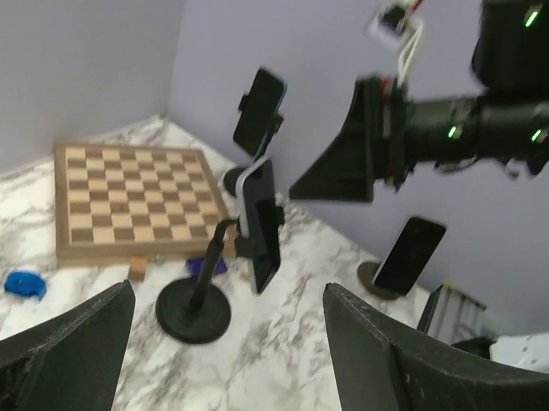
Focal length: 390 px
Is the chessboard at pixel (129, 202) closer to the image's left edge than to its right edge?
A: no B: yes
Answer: B
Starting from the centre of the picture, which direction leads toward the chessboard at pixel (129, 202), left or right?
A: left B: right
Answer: A
